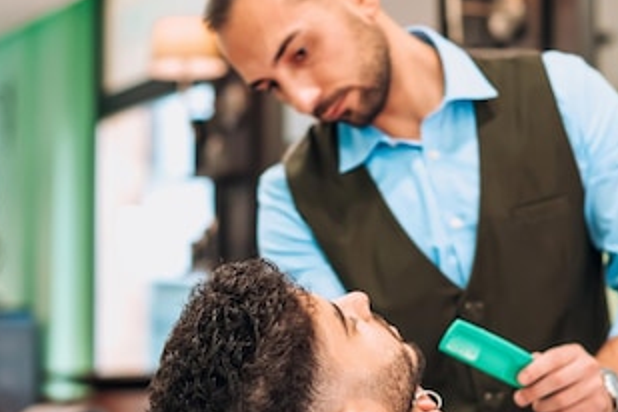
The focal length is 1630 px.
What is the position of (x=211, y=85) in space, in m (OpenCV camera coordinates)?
(-0.39, -0.48, 6.55)

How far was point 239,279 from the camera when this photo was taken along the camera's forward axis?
1.55 meters

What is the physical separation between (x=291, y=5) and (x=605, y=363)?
2.06ft

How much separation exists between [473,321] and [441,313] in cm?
4

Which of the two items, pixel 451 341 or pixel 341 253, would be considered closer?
pixel 451 341

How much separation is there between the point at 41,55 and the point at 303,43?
652cm

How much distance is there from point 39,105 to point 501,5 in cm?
421

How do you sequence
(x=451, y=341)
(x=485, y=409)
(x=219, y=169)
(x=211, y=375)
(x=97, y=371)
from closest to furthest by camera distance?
1. (x=211, y=375)
2. (x=451, y=341)
3. (x=485, y=409)
4. (x=219, y=169)
5. (x=97, y=371)

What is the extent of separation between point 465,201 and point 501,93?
16 cm

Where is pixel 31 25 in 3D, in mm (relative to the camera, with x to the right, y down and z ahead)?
(-1445, -941, 8625)

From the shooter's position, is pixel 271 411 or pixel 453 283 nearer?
pixel 271 411

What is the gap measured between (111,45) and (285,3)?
5.85 metres

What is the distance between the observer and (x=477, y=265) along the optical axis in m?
2.21

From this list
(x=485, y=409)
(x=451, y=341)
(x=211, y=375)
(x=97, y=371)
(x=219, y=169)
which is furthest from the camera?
(x=97, y=371)

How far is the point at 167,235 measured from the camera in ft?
23.8

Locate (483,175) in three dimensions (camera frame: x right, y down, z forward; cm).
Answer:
(24, -4, 224)

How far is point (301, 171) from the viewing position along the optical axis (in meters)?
2.38

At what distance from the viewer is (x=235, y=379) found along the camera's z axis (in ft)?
4.93

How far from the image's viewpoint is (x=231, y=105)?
6342mm

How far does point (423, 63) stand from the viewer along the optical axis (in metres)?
2.29

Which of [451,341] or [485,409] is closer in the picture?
[451,341]

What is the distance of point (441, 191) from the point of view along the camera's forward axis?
226cm

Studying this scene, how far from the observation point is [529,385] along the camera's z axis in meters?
1.86
